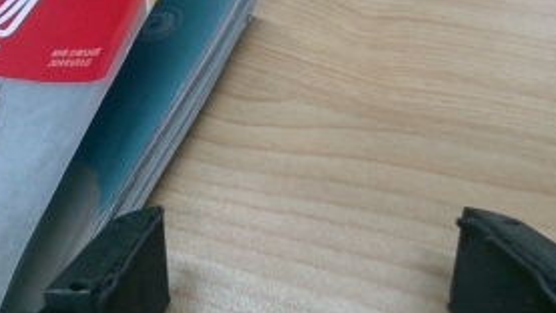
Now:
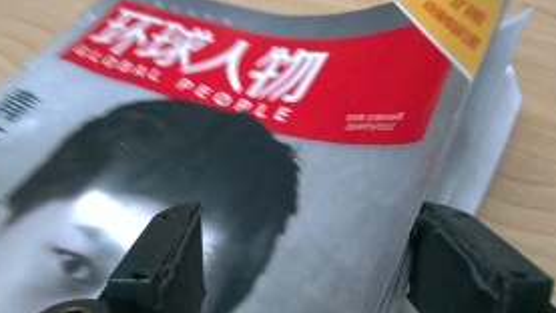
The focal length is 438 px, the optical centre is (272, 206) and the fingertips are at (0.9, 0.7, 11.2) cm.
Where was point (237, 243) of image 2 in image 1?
out of view
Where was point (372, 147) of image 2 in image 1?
[67, 84]
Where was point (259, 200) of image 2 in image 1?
out of view
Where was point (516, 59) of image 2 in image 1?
out of view
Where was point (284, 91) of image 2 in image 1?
out of view
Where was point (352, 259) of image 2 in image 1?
[26, 206]
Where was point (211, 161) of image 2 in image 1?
out of view
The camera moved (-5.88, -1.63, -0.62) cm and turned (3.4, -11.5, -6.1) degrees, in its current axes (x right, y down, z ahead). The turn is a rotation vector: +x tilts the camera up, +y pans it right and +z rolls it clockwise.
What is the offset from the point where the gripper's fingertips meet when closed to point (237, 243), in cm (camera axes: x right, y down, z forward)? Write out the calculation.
In image 1: out of view, so can't triangulate
Estimated depth ≈ 12.7 cm
Right of the camera = (x - centre x) × depth / focal length = (237 - 272) × 12.7 / 438 = -1.0 cm
Down from the camera = (y - centre y) × depth / focal length = (243 - 206) × 12.7 / 438 = 1.1 cm
From the fingertips = (right, down, depth) - fingertips = (-1.0, 1.1, 12.7) - (0.9, 0.7, 11.2) = (-1.9, 0.4, 1.5) cm
Is that point where the fingertips would close? maybe
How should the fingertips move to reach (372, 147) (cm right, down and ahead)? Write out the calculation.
In image 1: (67, 84)
Lens distortion: small
Corrected for the turn = (67, 84) rotated by (-3.4, 11.5, 6.1) degrees = (180, 104)
Parallax in x = 180 - 372 = -192 px
Pixels from centre = 180 - 272 = -92 px
Depth = (focal length × move right - pixels from centre × move ahead) / parallax = (438 × (-5.88) - (-92) × (-0.62)) / (-192) = (-2575.44 - 57.04) / (-192) = -2632.48 / (-192) = 13.7 cm
Right of the camera = (x - centre x) × depth / focal length = (372 - 272) × 13.7 / 438 = 3.1 cm
Down from the camera = (y - centre y) × depth / focal length = (147 - 206) × 13.7 / 438 = -1.8 cm
From the fingertips = (right, down, depth) - fingertips = (3.1, -1.8, 13.7) - (0.9, 0.7, 11.2) = (2.2, -2.5, 2.5) cm
Is that point where the fingertips would close? no
